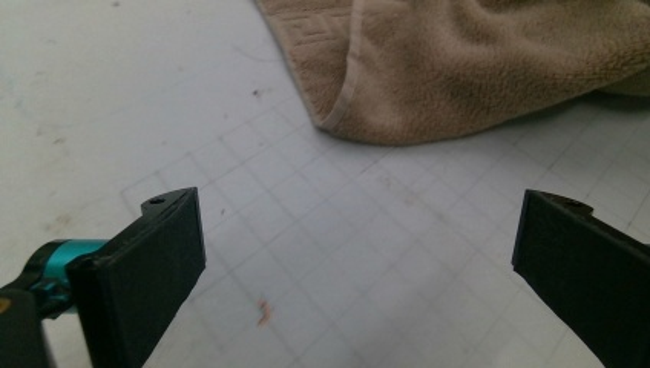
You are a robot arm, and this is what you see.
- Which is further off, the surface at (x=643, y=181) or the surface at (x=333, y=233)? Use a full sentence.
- Looking at the surface at (x=643, y=181) and the surface at (x=333, y=233), the one further back is the surface at (x=643, y=181).
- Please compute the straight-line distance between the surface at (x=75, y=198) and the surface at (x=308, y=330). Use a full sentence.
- The surface at (x=75, y=198) and the surface at (x=308, y=330) sit about 5.2 inches from each other.
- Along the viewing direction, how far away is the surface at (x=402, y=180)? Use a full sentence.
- The picture puts the surface at (x=402, y=180) at a depth of 7.4 inches.
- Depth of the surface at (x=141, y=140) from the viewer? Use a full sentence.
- Looking through the camera, the surface at (x=141, y=140) is about 7.4 inches away.
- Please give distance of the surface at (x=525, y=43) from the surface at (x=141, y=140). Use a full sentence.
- The distance from the surface at (x=525, y=43) to the surface at (x=141, y=140) is 8.8 inches.
